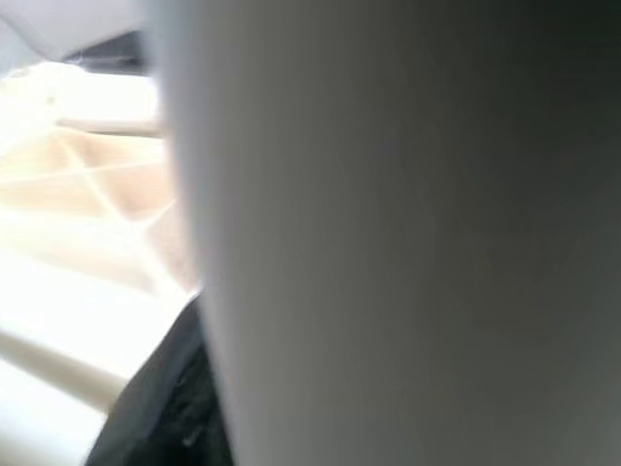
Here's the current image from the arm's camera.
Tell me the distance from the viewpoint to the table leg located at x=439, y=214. Roughly 5.4 cm
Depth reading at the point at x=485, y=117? Roughly 5.0 cm
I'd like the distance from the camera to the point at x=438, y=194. Roughly 5.3 cm
